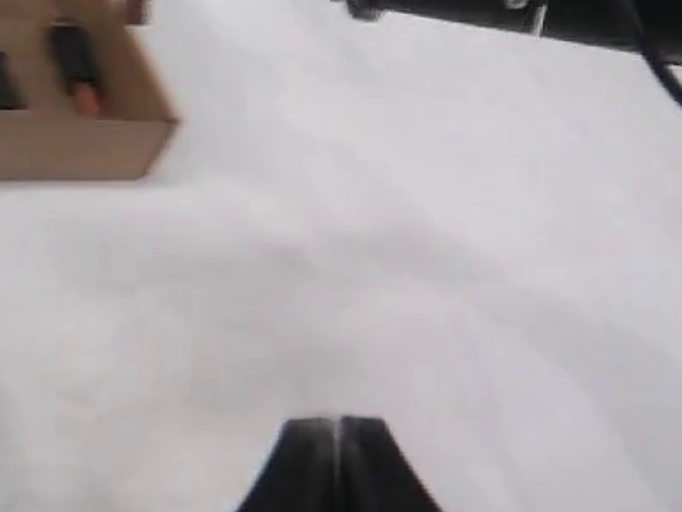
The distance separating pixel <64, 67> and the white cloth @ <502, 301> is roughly 14 in.
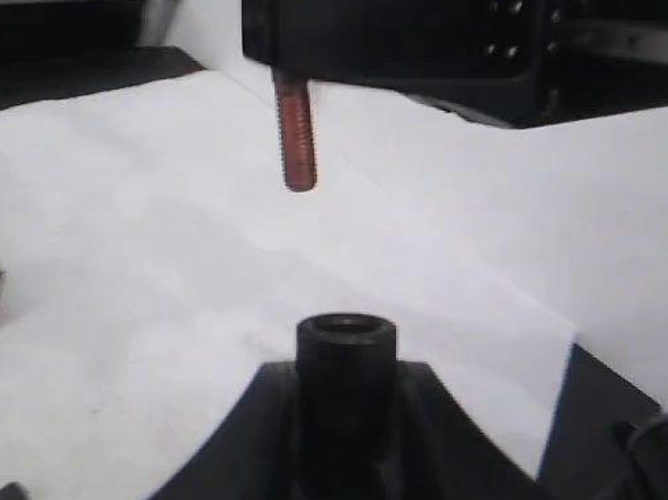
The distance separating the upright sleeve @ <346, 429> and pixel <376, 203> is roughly 27 in.
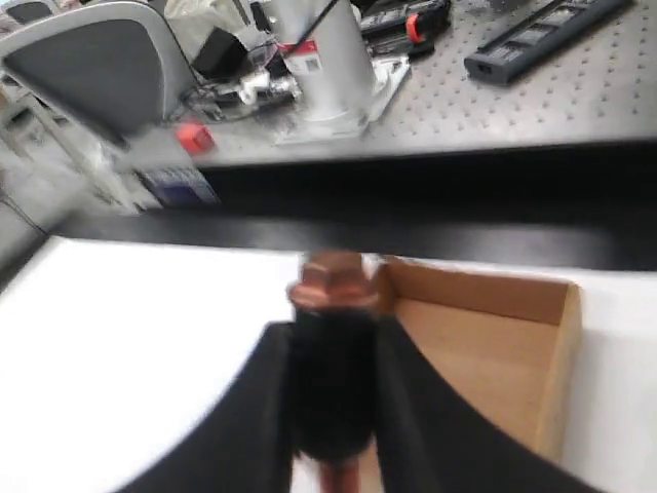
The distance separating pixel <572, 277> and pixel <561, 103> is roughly 8 in.
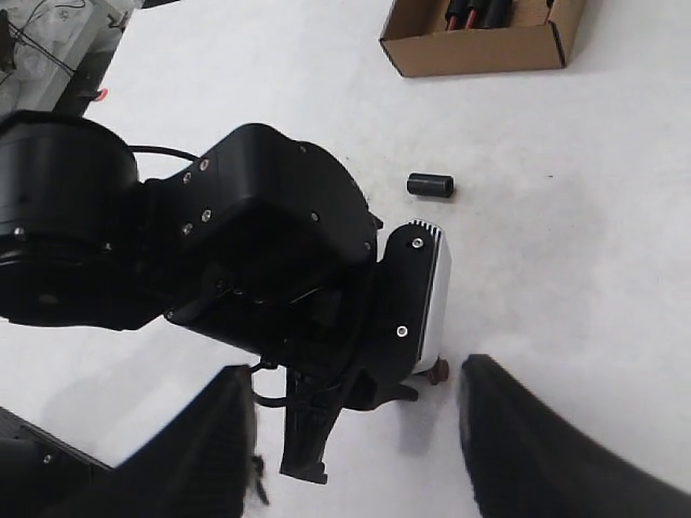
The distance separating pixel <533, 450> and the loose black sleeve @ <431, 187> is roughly 14 in.
